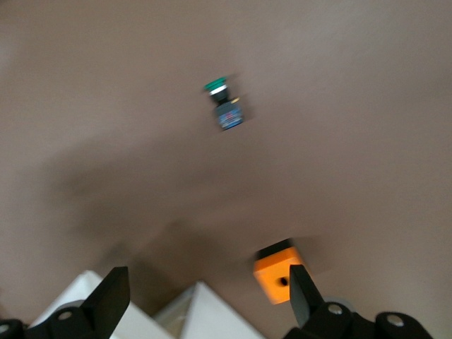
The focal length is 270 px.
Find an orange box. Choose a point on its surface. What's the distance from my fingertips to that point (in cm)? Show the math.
Where the fingertips would meet: pixel (209, 270), depth ≈ 16.4 cm
Orange box: pixel (275, 259), depth ≈ 48.4 cm
Forward = object depth - fingertip depth = 48.4 - 16.4 = 32.0 cm
Right of the fingertips ≈ 9.6 cm
Down from the fingertips ≈ 9.8 cm
Straight-line distance = √(forward² + right² + down²) = √(32.0² + 9.6² + 9.8²) = 34.8 cm
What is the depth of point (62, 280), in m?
0.63
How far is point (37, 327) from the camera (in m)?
0.10
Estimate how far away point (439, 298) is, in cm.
52.0
